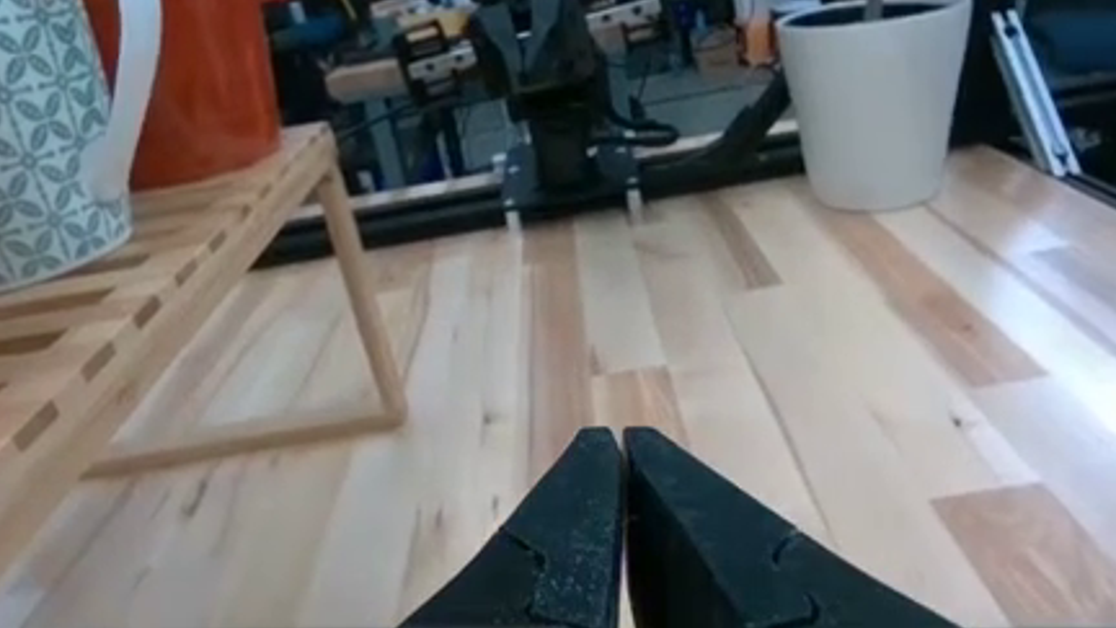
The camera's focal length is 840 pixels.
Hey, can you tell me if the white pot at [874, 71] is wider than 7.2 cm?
yes
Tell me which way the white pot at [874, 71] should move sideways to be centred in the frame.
left
